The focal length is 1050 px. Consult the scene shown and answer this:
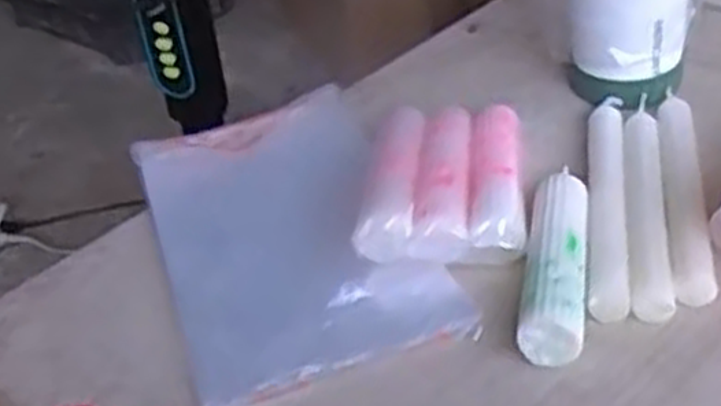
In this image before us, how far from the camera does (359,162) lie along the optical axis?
27.30 inches

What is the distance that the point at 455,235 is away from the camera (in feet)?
1.959

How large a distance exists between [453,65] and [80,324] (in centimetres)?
35.4

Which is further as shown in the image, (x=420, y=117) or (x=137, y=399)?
(x=420, y=117)

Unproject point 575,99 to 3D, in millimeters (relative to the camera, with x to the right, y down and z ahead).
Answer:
(156, -75, 752)

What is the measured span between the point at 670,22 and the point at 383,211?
0.254 metres

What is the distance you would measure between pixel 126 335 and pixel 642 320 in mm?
289

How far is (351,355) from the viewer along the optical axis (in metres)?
0.564

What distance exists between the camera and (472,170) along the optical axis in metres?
0.639

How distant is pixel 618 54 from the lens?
2.313ft

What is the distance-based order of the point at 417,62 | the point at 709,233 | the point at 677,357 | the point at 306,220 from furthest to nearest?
the point at 417,62 → the point at 306,220 → the point at 709,233 → the point at 677,357

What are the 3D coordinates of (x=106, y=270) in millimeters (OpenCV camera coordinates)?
(-157, 42, 658)

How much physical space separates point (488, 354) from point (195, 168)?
10.89 inches

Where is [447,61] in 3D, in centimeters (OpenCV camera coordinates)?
(6.9, -11.2, 82.1)

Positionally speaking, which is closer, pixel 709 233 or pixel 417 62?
pixel 709 233

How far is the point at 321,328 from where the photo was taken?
0.581m

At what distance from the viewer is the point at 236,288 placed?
0.613 m

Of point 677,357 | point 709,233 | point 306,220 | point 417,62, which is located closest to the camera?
point 677,357

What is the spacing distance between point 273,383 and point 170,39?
25.93 inches

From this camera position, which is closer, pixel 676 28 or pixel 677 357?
pixel 677 357

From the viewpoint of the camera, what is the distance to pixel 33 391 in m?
0.585

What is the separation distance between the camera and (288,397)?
0.544 m

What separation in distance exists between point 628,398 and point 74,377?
29.7 cm
